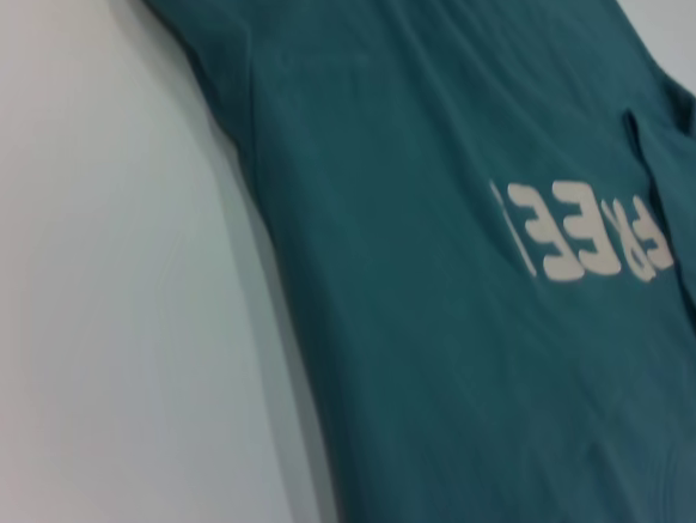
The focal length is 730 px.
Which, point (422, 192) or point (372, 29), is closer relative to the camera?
point (422, 192)

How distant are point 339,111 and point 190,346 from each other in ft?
0.44

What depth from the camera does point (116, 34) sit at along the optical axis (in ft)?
0.81

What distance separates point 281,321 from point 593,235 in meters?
0.22

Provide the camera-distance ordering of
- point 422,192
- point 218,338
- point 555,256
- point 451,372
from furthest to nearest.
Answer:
point 555,256
point 422,192
point 451,372
point 218,338

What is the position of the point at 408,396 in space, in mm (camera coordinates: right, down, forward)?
(19, 43, 233)

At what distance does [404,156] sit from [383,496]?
153 millimetres

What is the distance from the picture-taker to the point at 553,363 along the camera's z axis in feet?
0.99

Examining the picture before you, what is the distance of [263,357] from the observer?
0.708ft

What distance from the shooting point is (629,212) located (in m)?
0.43

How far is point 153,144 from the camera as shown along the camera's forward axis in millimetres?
231

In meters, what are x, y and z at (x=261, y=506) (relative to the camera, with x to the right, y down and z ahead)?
(-0.023, 0.065, 0.191)

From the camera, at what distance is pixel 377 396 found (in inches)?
8.80

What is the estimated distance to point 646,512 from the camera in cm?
29.1

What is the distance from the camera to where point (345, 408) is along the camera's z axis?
0.21 meters

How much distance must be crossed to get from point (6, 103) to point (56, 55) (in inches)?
1.12

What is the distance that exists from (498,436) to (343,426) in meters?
0.07

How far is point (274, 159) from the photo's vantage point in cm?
24.9

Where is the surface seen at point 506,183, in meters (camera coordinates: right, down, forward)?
(0.077, -0.038, 0.357)

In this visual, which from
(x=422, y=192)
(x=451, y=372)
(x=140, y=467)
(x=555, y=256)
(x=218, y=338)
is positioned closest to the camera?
(x=140, y=467)

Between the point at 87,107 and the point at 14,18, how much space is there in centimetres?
3.4
